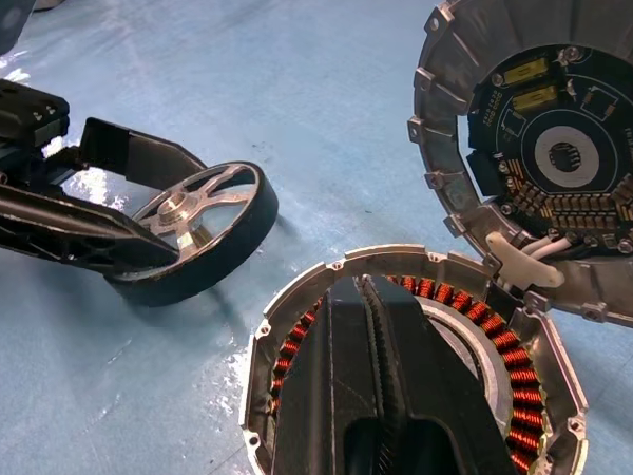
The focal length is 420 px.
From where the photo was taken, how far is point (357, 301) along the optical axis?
84 mm

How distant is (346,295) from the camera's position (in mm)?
86

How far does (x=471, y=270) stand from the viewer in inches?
5.55

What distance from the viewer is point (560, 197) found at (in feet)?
0.35

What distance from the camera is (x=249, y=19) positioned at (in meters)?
0.41

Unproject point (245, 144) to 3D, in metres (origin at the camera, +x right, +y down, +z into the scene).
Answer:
(-0.046, -0.060, 0.269)

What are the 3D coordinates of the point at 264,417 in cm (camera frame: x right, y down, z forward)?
(-1.6, 5.4, 12.2)

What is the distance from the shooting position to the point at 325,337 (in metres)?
0.07

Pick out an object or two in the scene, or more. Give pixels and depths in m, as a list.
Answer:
- lid (550, 159): 0.103 m
- housing (529, 413): 0.112 m

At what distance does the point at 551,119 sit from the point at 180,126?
256 mm

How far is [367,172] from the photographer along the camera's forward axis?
23.1cm

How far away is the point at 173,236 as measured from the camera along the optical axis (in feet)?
0.59

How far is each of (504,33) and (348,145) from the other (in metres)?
0.16

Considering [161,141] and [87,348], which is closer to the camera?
[87,348]

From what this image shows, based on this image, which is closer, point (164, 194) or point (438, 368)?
point (438, 368)

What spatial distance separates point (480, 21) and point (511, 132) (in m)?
0.03

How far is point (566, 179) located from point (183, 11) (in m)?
0.48

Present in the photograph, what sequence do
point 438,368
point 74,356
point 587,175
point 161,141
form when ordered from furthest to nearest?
point 161,141 > point 74,356 > point 587,175 > point 438,368
